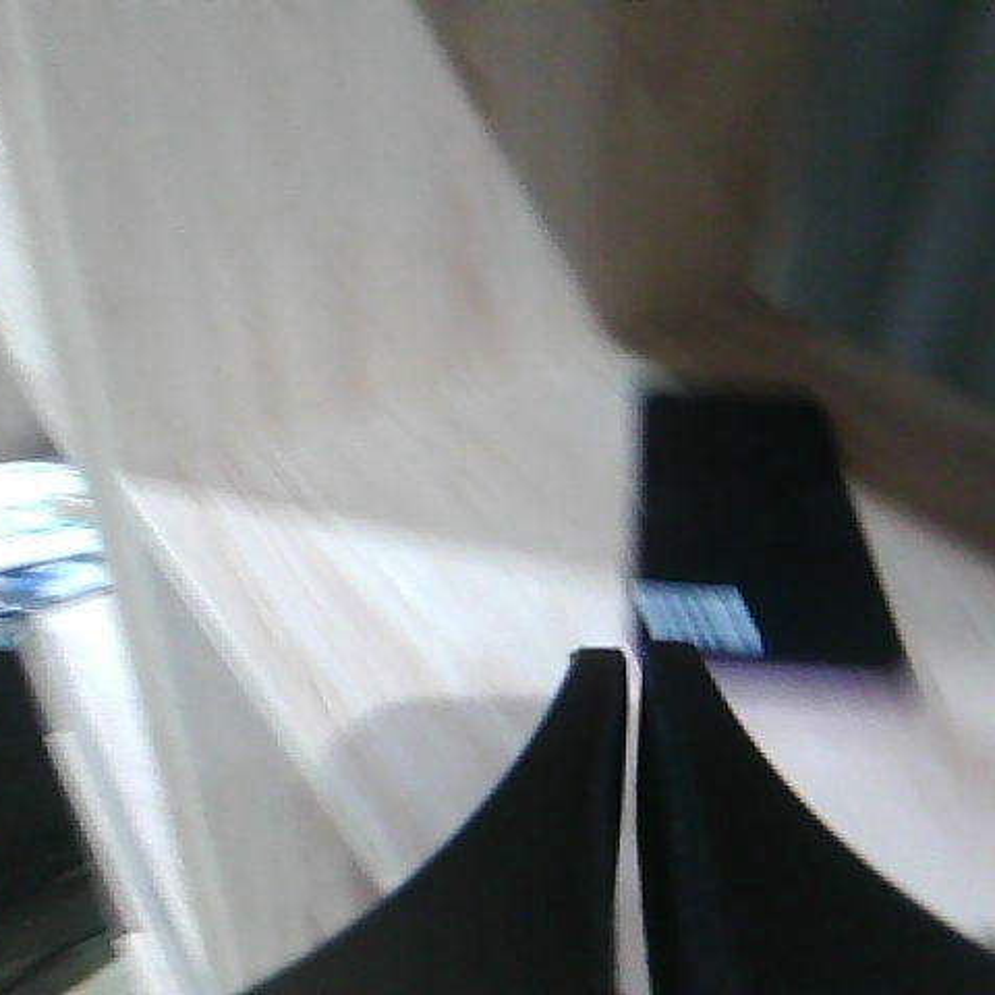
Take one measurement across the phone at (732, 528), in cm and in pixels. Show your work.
Real span ≈ 7.3 cm
Opposite edges: (637, 523), (863, 535)
Span in the image = √((863 − 637)² + (535 − 523)²) = 226 px
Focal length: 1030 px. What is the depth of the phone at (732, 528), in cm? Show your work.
Distance = focal length × real span / span in the image = 1030 × 7.3 / 226 = 33.3 cm
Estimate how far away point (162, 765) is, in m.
0.425
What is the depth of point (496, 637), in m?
0.283
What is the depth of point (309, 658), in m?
0.272
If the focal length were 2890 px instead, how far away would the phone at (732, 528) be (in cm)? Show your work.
Distance = focal length × real span / span in the image = 2890 × 7.3 / 226 = 93.3 cm
